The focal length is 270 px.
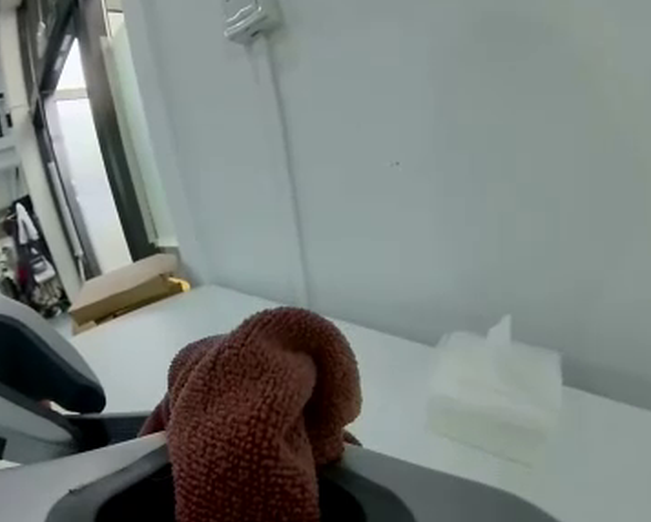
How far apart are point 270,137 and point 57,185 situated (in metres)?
3.616

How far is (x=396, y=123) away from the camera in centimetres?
35.0

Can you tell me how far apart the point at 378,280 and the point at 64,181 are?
10.321ft

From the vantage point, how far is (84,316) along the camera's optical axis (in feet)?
1.551

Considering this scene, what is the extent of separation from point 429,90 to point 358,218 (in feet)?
0.625

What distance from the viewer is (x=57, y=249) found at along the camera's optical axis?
2391 mm

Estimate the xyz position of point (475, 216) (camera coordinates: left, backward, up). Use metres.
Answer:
(-0.182, -0.339, 0.055)

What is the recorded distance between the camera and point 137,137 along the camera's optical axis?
1.196 meters

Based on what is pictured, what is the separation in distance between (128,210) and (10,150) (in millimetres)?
3764

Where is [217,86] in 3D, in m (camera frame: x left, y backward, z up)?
(0.178, -0.452, 0.334)

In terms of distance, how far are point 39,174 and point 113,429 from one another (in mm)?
4199

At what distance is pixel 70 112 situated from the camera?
6.120 ft

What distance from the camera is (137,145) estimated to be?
3.983 ft

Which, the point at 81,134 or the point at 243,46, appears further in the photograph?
the point at 81,134

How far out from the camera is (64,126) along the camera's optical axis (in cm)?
186.7

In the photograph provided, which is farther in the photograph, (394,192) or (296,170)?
(296,170)

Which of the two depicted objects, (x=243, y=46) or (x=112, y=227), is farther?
(x=112, y=227)

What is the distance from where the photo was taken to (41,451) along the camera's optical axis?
58 millimetres

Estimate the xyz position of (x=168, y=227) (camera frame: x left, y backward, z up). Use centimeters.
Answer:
(82.8, -132.1, 20.4)

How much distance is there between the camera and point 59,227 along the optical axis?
2420mm

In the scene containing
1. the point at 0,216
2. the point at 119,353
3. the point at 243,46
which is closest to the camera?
the point at 119,353

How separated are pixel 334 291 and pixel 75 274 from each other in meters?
3.798

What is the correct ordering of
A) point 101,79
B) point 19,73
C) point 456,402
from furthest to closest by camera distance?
1. point 19,73
2. point 101,79
3. point 456,402
